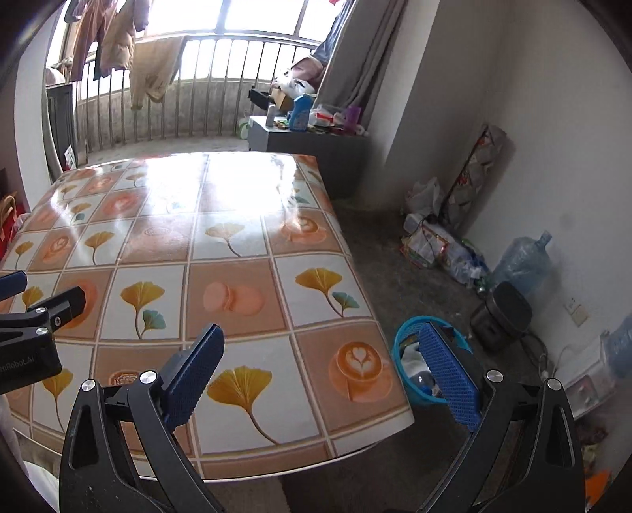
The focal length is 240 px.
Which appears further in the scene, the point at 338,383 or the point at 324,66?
the point at 324,66

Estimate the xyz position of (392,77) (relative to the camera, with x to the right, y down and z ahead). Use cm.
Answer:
(38.7, -102.4, 104.7)

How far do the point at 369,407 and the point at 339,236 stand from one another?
9.22 inches

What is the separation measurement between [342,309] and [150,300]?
0.20 meters

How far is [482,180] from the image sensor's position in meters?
1.16

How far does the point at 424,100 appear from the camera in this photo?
1.00 m

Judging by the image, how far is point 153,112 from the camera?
1547 mm

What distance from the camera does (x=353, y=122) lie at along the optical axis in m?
1.14

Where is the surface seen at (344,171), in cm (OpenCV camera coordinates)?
(12.0, -49.3, 130.3)

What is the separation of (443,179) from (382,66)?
0.84 metres

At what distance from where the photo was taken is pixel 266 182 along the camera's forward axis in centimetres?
41.3

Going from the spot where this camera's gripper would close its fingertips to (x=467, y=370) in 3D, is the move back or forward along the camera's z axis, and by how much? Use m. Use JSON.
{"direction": "back", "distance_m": 0.060}

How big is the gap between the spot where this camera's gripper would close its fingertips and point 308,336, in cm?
9.1

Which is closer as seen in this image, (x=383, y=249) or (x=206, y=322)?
(x=206, y=322)

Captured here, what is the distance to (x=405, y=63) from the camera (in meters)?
0.93

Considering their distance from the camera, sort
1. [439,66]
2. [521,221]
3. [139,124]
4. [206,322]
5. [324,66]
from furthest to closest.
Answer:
[139,124]
[324,66]
[521,221]
[439,66]
[206,322]

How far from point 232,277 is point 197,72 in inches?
92.76

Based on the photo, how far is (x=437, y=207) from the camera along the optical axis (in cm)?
136.6

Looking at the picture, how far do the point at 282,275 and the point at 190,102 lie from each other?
7.766 feet

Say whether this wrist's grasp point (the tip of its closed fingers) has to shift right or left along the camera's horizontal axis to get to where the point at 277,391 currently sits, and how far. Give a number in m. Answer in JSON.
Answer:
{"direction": "left", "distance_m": 0.037}

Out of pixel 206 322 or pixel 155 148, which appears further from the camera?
pixel 155 148

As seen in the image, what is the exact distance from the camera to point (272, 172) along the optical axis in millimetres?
446

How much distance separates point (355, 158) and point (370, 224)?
384 mm

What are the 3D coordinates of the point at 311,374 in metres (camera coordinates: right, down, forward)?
(-0.010, 0.095, 0.184)

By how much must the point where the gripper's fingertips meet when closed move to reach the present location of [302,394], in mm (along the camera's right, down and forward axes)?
(-18, 70, 41)

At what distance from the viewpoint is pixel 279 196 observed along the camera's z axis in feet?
1.25

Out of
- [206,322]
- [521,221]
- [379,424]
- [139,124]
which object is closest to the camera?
[379,424]
